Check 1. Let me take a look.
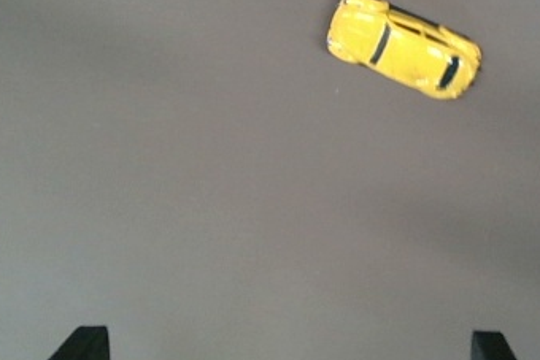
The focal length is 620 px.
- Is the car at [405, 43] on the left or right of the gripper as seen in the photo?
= right
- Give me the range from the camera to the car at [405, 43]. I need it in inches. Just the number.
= 16.0
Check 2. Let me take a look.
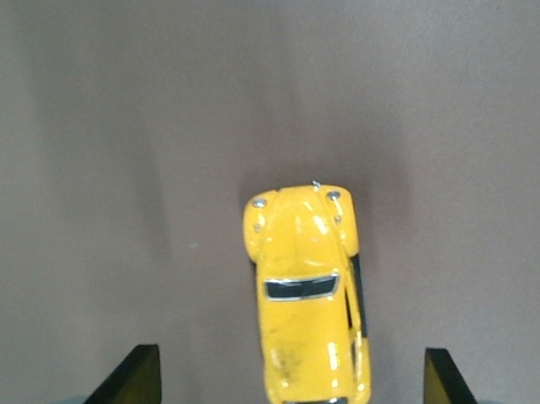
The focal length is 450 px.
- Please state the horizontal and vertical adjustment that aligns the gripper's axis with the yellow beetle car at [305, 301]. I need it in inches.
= 0.1 to the right, 0.6 up
